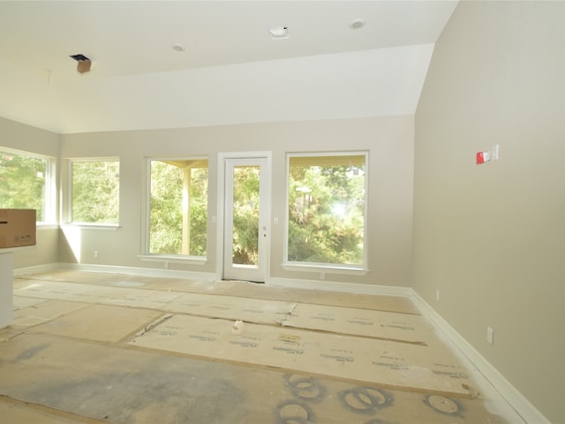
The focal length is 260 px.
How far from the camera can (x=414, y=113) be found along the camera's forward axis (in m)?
3.94

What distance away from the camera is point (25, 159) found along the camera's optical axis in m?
4.65

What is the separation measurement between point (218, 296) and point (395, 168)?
324 centimetres

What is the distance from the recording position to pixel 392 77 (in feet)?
11.8

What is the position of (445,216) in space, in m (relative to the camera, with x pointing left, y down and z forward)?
(-1.72, 0.05, 2.84)

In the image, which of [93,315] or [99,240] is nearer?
[93,315]

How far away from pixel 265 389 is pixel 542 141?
7.53ft

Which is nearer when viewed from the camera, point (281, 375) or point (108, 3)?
point (281, 375)

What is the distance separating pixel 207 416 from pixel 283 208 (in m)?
3.19

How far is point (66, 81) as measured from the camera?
423 cm

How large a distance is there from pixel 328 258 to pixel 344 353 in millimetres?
2146

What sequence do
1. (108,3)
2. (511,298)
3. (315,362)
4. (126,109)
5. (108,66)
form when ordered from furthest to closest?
(126,109)
(108,66)
(108,3)
(315,362)
(511,298)

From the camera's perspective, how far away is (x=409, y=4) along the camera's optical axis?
264 centimetres

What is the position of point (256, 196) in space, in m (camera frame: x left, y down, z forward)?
(0.46, -0.28, 4.58)

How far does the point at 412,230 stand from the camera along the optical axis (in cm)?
398

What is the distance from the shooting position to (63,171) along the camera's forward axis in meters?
5.13

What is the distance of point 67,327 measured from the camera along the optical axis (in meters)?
2.63

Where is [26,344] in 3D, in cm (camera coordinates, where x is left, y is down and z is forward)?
(230, 118, 227)

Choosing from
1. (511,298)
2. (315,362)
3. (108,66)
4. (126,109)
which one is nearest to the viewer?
(511,298)

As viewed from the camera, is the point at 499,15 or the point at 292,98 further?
the point at 292,98

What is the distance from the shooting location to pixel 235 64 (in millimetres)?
3711

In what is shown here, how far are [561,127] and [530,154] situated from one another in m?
0.23

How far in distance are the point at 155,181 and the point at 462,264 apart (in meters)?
4.93
